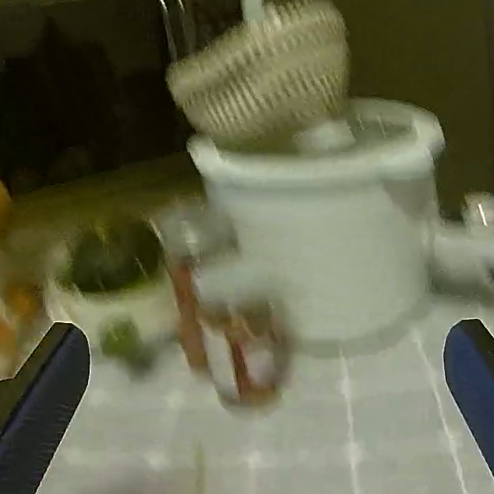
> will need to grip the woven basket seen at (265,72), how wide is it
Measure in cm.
Approx. 10.7 cm
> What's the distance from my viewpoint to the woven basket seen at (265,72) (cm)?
Approx. 40.4 cm
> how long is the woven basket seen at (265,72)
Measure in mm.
Approx. 164 mm
